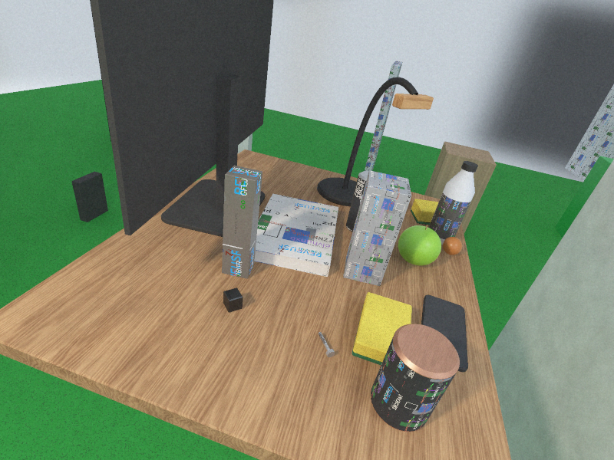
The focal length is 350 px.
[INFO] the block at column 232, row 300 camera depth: 51.6 cm.
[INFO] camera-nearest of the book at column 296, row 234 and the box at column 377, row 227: The box.
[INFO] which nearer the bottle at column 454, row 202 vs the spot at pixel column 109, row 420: The bottle at column 454, row 202.
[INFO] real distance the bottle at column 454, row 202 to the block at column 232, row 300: 51.2 cm.
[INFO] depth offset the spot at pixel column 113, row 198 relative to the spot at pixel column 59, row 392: 120.6 cm.
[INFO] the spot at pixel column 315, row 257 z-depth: 63.6 cm.
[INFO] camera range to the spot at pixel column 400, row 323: 52.2 cm.
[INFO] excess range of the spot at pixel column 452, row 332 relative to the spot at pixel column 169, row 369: 12.0 cm.
